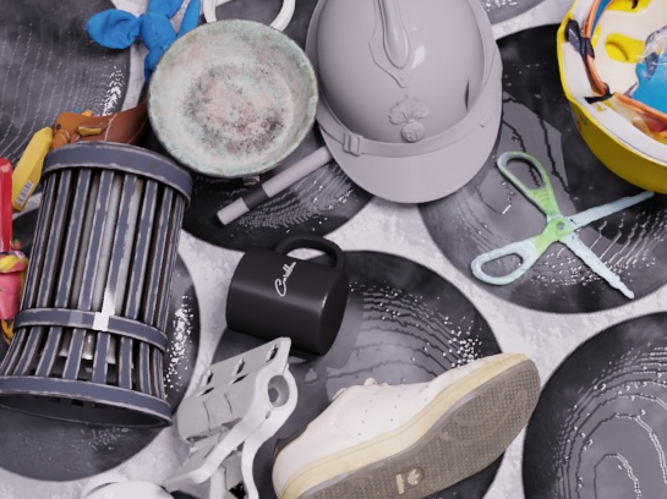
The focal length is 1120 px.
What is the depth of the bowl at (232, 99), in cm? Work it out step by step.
Endpoints: (147, 98), (317, 98)
Real size ≈ 15.8 cm
Size in the image = 317 - 147 = 170 px
Depth = focal length × real size / size in the image = 1120 × 15.8 / 170 = 104.1 cm
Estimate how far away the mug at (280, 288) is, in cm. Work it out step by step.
Endpoints: (227, 294), (348, 294)
Real size ≈ 10.9 cm
Size in the image = 348 - 227 = 121 px
Depth = focal length × real size / size in the image = 1120 × 10.9 / 121 = 100.9 cm
